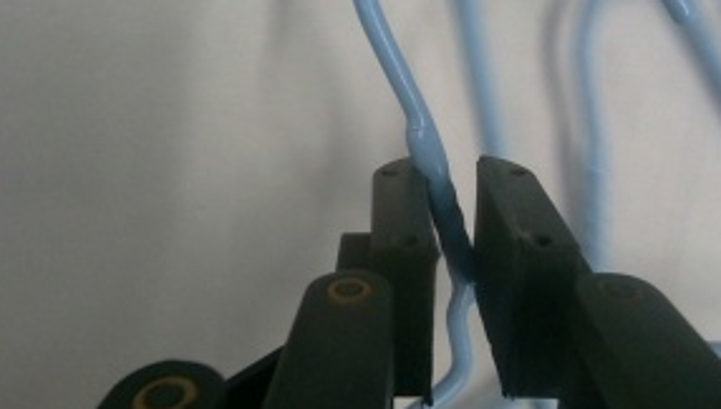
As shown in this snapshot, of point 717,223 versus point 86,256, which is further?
point 717,223

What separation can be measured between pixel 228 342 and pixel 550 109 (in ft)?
0.31

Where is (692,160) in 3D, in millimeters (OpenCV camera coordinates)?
(92, -12, 145)

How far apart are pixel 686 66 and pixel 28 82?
0.512 feet

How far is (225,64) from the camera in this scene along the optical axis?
4.60 inches

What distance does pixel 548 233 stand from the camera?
0.252 ft

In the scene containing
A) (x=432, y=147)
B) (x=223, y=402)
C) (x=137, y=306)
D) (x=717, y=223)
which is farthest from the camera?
(x=717, y=223)

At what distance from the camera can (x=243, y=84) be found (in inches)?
4.65

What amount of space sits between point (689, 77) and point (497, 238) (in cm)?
9.7

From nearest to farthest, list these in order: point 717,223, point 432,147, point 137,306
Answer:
point 432,147, point 137,306, point 717,223

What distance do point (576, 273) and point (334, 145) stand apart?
65 mm

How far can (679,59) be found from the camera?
0.14m

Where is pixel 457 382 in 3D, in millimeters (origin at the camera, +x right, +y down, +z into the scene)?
(25, 44, 138)

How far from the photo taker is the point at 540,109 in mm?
133

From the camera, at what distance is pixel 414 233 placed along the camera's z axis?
8.0 cm

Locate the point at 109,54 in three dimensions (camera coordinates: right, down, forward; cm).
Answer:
(-5.0, -3.0, 11.2)

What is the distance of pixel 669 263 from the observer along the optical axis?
14.8 centimetres

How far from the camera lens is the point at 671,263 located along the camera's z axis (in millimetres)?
148

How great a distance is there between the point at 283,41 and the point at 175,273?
0.180 feet

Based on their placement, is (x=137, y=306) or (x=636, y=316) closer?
(x=636, y=316)

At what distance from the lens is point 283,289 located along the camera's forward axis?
0.13m

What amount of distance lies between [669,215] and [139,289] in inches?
5.30

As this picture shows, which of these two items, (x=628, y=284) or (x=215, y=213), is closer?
(x=628, y=284)
